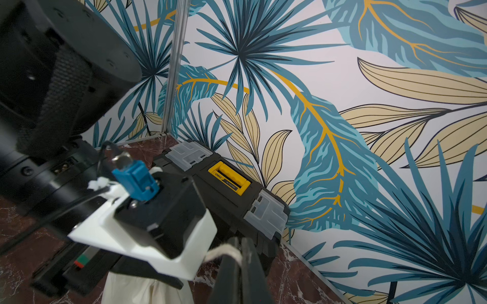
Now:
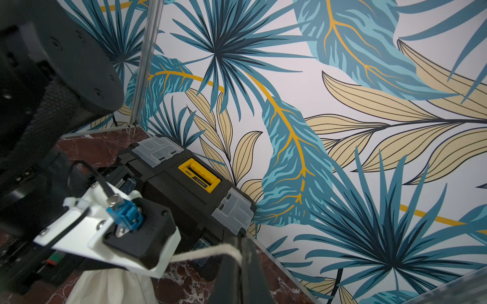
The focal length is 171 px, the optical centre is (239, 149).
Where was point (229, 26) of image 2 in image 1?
[252, 26]
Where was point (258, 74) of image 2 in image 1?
[284, 71]
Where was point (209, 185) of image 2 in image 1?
[239, 187]
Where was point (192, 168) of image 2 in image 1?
[221, 171]
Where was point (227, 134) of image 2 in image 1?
[254, 135]
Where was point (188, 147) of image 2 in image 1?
[216, 151]
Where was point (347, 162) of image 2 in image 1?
[395, 157]
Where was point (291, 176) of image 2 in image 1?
[327, 176]
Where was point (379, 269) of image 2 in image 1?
[446, 285]
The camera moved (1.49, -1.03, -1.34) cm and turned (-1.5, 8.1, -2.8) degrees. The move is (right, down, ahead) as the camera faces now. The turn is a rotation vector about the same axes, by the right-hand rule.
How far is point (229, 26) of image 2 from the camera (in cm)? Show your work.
Same point in image 1: (252, 26)
Lens distortion: small, but non-square pixels can throw off triangulation
Depth: about 56.0 cm
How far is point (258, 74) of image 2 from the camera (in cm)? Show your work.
Same point in image 1: (284, 71)
Lens distortion: small, but non-square pixels can throw off triangulation
Depth: about 55.4 cm
